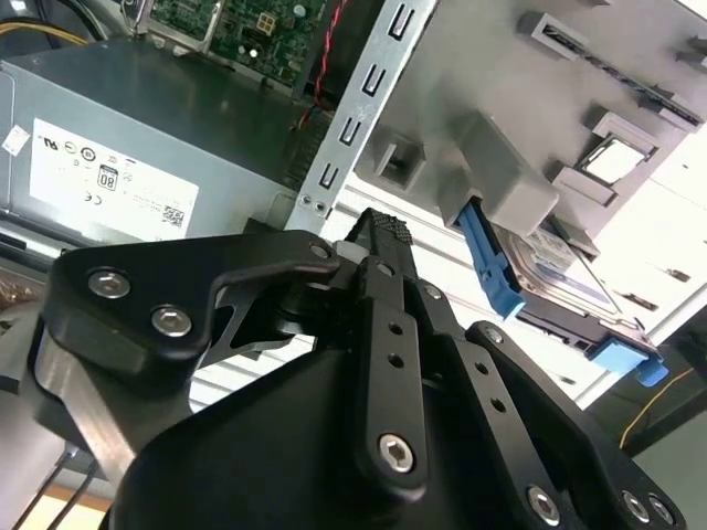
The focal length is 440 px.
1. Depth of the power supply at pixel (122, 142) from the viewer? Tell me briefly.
About 20.1 cm from the camera.
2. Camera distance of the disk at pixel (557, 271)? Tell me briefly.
Looks like 28.3 cm.
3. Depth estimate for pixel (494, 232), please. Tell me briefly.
Around 29.1 cm.
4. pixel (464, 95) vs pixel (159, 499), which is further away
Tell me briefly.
Pixel (464, 95) is more distant.
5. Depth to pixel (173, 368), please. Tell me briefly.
6.8 cm from the camera.
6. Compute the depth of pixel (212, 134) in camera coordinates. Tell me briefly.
I'd estimate 21.9 cm.
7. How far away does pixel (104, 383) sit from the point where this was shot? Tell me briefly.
Close to 6.8 cm.
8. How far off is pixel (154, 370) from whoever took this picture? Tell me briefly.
About 6.7 cm.
